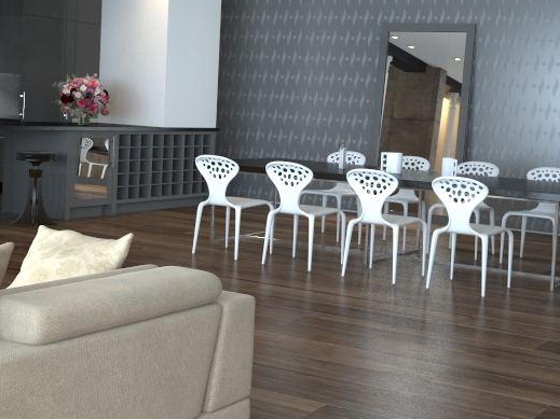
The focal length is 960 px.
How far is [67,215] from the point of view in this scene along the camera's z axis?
9.85 metres

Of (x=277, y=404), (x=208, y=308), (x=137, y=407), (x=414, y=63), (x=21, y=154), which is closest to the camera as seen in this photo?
(x=137, y=407)

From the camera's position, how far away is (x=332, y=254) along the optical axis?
8.27 meters

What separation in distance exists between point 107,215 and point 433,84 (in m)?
3.88

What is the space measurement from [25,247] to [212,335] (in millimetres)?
5100

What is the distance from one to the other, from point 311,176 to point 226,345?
4031mm

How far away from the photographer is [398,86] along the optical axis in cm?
1106

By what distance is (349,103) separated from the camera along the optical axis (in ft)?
37.9

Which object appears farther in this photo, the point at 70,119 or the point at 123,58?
the point at 70,119

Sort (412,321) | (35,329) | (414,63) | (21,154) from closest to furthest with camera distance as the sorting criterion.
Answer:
(35,329)
(412,321)
(21,154)
(414,63)

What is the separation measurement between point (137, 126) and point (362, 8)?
3.02 m

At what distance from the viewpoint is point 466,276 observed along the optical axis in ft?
24.4

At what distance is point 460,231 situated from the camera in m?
6.71

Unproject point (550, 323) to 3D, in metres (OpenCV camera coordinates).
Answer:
(1.68, 0.71, 5.85)

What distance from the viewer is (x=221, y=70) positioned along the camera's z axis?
12589 millimetres

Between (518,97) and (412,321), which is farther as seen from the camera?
(518,97)

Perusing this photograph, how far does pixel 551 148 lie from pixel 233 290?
16.3 feet

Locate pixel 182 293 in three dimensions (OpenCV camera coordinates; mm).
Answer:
(-309, 270, 3162)

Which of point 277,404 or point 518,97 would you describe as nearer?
point 277,404

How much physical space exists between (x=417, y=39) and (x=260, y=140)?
2538 mm

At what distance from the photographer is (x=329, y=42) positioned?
11642 mm

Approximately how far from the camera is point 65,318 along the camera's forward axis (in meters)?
2.75

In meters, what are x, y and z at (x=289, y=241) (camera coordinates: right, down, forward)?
(0.09, 0.29, 8.81)
